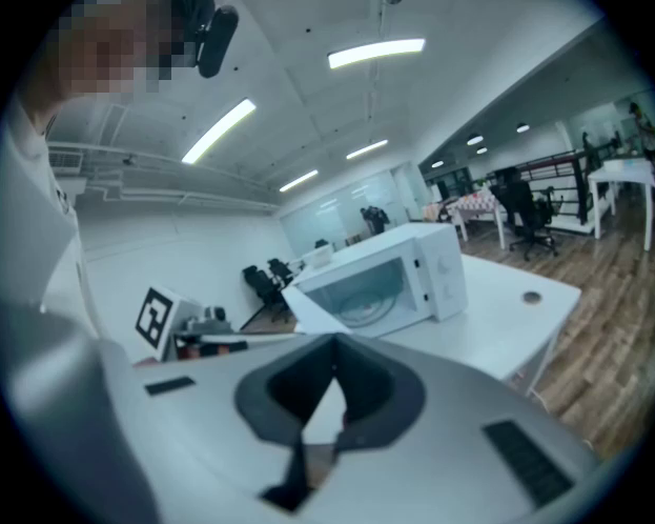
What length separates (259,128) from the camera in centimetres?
262.0

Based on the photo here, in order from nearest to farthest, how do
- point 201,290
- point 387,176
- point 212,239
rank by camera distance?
1. point 201,290
2. point 212,239
3. point 387,176

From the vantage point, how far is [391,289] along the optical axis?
569 mm

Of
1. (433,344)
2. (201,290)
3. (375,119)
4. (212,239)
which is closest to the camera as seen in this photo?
(433,344)

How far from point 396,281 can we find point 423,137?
5016mm

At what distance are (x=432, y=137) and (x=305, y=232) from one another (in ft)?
15.714

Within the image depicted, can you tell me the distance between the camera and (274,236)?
5.280 metres

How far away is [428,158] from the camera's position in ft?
12.126

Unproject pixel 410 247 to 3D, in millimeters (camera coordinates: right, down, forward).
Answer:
(203, -34, 357)

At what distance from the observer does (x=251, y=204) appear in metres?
4.064

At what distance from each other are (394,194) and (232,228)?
499.4cm

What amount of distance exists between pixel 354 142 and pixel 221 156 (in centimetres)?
392.0

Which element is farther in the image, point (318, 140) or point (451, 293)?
point (318, 140)

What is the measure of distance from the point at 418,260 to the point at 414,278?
4.8 centimetres

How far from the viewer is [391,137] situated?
167.88 inches

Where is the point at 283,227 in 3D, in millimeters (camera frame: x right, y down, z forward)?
(-1607, -1233, 5565)

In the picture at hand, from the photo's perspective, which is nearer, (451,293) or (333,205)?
(451,293)

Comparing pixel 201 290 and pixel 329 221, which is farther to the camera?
pixel 329 221

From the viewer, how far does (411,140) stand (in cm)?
389.5

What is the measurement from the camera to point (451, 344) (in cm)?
29.5

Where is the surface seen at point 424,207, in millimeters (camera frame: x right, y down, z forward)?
(2474, -1379, 3522)

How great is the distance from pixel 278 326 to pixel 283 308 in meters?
0.584

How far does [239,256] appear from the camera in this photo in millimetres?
3598
